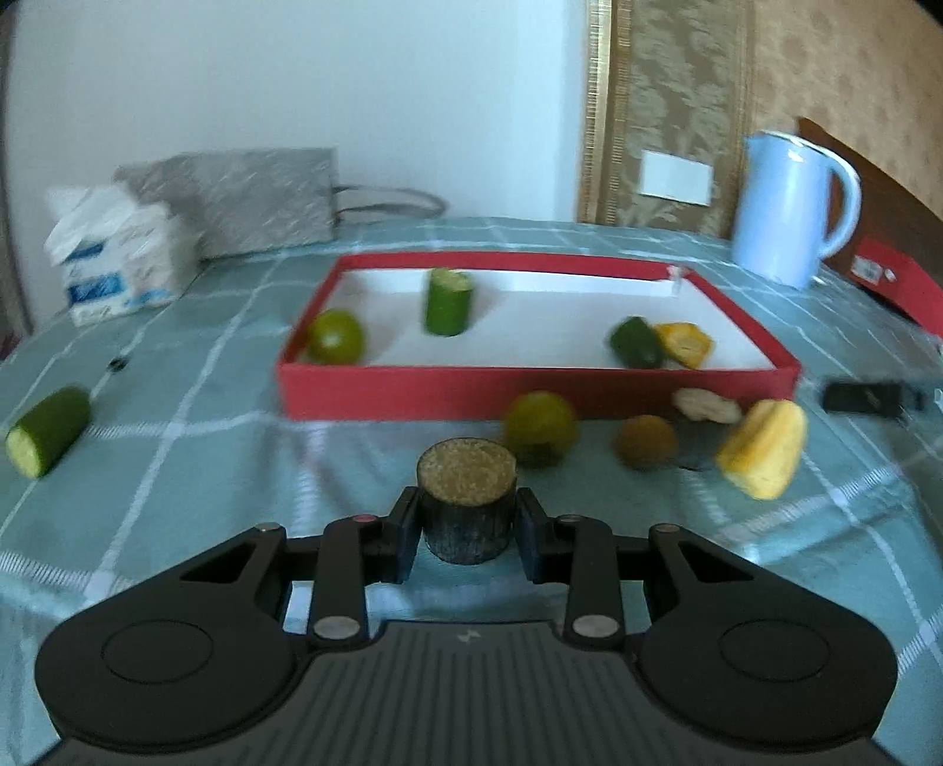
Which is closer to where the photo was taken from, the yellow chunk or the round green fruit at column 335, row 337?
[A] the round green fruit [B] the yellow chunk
B
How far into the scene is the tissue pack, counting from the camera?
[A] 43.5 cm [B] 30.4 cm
B
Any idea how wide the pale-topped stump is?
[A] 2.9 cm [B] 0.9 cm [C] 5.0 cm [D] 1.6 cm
A
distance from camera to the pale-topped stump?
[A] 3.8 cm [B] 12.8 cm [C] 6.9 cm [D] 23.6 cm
B
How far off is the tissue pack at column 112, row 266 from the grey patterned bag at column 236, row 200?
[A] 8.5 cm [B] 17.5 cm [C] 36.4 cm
B
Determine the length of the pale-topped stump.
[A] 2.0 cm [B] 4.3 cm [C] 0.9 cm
B
